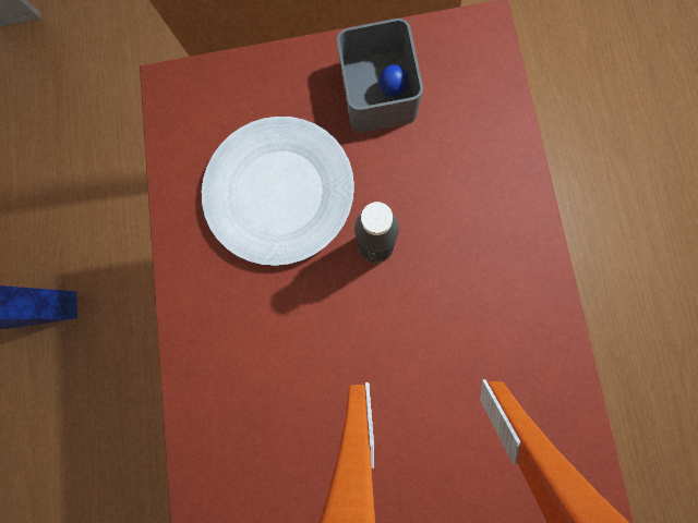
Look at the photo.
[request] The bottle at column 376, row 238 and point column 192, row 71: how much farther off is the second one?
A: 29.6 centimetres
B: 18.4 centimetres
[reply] B
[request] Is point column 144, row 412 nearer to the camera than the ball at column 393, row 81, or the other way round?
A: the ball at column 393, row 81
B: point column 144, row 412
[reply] A
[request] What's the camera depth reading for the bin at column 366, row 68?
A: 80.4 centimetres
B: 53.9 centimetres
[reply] B
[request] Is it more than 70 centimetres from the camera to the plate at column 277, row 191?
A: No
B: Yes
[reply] A
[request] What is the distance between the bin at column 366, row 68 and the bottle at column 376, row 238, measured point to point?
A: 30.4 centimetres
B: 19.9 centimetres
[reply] A
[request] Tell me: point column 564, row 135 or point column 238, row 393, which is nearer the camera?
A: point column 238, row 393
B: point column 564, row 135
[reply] A
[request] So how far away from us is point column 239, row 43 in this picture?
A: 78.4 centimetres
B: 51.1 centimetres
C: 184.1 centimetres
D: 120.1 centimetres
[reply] A
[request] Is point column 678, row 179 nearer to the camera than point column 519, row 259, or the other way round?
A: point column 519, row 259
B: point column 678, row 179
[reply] A
